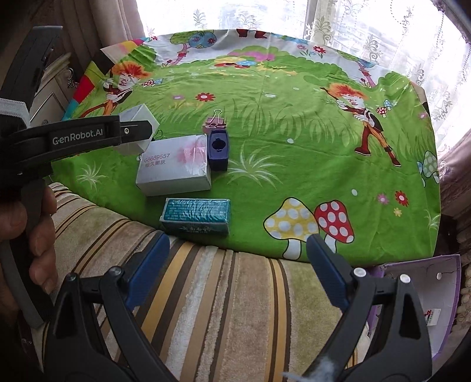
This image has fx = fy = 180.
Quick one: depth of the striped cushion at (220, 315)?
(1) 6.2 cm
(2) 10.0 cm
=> 2
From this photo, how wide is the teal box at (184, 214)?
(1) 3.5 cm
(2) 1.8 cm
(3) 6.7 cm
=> 1
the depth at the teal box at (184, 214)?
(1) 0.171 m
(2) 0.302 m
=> 1
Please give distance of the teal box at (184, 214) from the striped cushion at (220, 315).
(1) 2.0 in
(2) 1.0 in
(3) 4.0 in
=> 3
